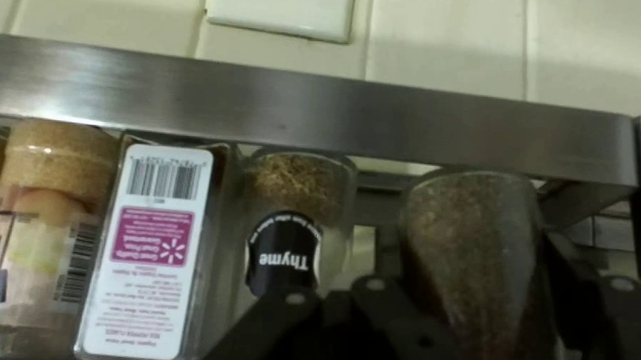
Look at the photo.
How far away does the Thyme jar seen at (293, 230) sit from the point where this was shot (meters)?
0.179 m

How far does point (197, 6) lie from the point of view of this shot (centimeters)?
26.8 cm

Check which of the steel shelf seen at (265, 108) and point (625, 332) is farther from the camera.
The steel shelf seen at (265, 108)

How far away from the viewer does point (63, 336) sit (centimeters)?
18.0 cm

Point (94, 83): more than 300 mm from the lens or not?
No

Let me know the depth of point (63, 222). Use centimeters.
18.8 cm

